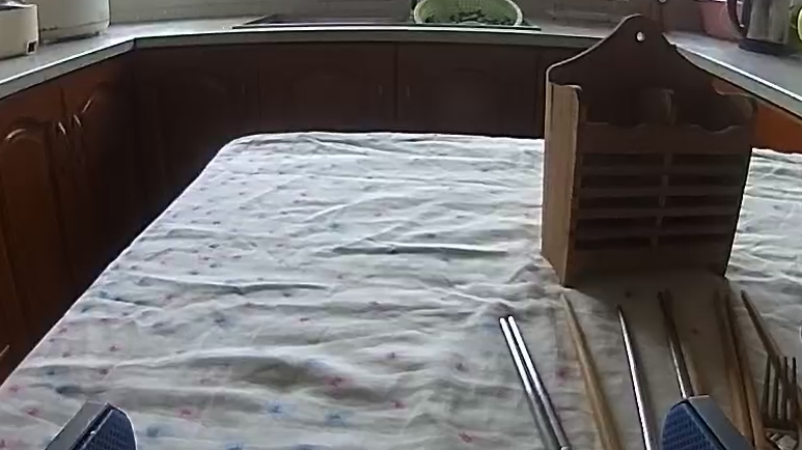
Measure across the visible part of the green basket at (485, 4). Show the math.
Real size ≈ 29.9 cm
Edges: (416, 6), (519, 7)
Size in pixels = √((519 - 416)² + (7 - 6)²) = 103 px
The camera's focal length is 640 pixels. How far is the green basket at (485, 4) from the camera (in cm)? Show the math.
Depth = focal length · real size / size in pixels = 640 · 29.9 / 103 = 185.8 cm
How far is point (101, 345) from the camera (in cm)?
36.0
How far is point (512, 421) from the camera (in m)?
0.306
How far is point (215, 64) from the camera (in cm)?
158.2
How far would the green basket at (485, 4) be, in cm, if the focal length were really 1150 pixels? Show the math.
Depth = focal length · real size / size in pixels = 1150 · 29.9 / 103 = 333.8 cm
